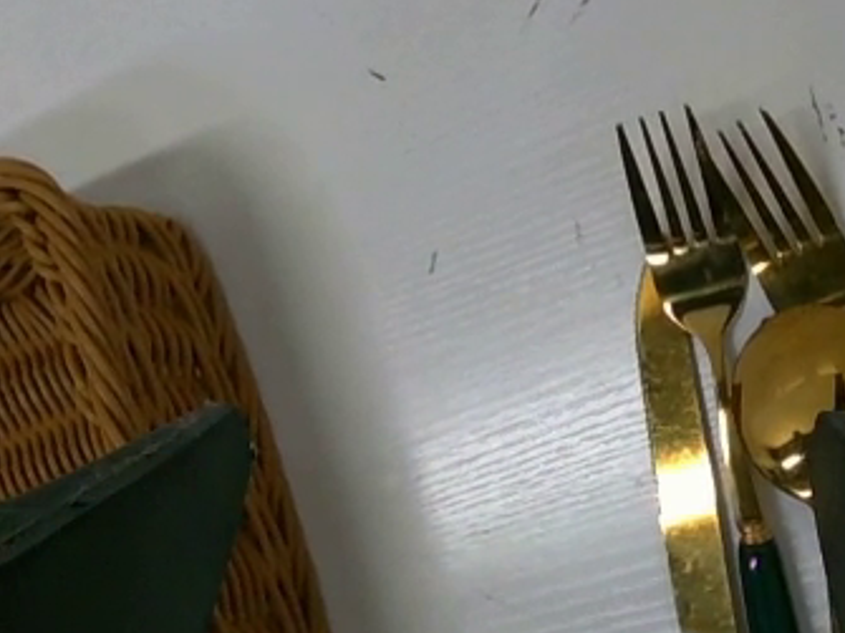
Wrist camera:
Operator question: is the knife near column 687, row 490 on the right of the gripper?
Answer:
yes
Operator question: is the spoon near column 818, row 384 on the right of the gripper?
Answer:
yes
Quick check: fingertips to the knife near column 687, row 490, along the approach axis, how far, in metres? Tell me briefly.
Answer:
Estimated 0.048 m.
